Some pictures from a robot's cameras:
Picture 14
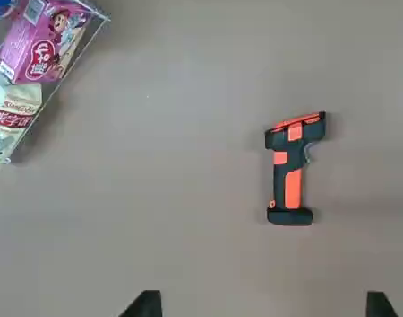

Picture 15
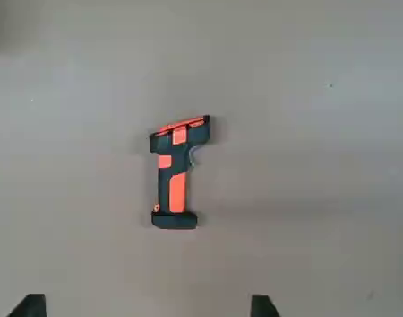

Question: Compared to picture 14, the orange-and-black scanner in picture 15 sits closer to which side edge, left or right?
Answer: left

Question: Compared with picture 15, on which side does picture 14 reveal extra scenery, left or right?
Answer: left

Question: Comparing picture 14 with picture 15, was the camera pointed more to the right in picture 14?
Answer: no

